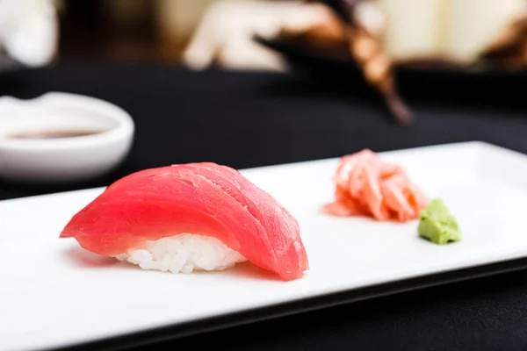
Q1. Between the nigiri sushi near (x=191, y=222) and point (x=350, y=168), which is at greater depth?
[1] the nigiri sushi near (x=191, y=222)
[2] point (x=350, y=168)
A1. 2

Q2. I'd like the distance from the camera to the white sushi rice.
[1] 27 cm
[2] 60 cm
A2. 1

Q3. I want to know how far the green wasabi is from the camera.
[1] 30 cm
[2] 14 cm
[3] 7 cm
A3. 1

